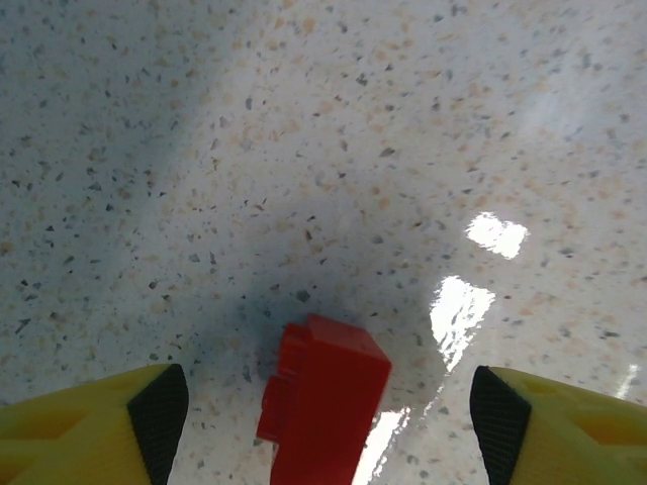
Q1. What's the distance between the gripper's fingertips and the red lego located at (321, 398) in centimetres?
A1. about 0.6 centimeters

